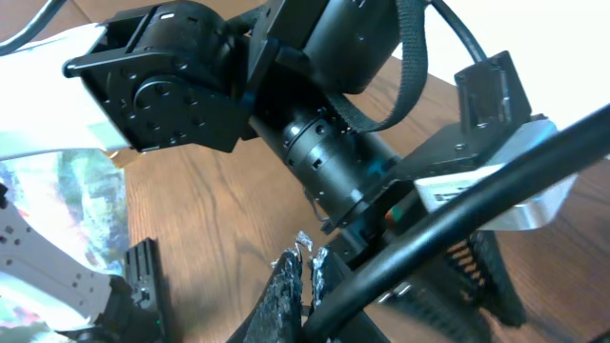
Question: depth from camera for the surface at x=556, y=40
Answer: around 44.3 centimetres

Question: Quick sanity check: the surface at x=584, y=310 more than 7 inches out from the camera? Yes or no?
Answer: yes

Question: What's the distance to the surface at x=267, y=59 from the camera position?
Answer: around 15.9 centimetres

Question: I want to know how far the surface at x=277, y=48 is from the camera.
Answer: around 15.8 centimetres

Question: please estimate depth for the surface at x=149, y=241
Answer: around 65.5 centimetres

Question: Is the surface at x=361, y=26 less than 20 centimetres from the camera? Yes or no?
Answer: yes

